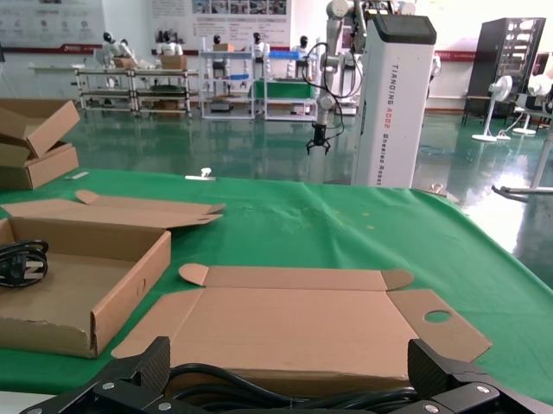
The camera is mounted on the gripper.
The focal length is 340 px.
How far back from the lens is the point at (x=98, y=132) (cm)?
367.4

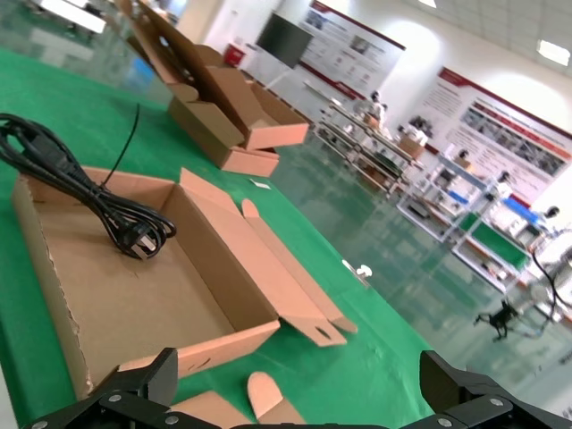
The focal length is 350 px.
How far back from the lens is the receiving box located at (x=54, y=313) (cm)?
26.3

